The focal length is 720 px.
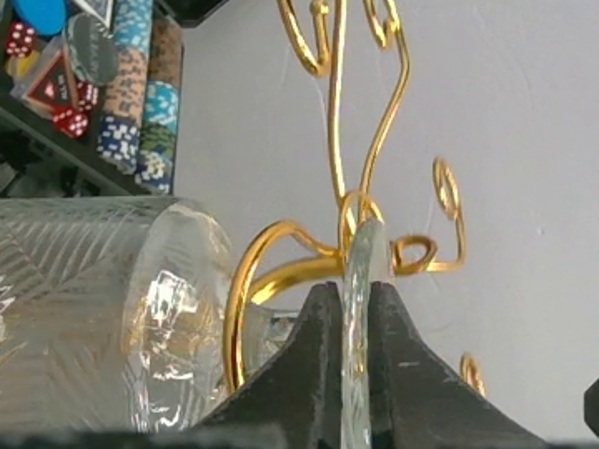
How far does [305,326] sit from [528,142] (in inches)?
24.71

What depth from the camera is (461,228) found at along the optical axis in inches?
28.21

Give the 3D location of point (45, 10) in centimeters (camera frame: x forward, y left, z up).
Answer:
(53.8, 18.2, 15.5)

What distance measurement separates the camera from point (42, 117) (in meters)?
0.524

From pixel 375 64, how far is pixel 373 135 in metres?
0.074

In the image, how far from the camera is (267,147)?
2.595 feet

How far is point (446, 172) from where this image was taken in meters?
0.714

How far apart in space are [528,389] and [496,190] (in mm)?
209

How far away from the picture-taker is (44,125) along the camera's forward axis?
20.67 inches

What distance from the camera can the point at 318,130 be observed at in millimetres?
769

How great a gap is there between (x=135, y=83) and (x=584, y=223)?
438mm

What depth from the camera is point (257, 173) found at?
79.9 cm

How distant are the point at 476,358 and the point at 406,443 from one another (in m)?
0.700

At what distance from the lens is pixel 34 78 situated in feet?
1.723

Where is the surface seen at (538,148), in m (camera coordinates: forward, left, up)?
(0.691, -0.237, 0.075)

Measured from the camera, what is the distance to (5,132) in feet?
1.661

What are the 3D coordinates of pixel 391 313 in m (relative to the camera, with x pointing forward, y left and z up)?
(0.123, -0.016, -0.015)

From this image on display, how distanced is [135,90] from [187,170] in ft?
0.705
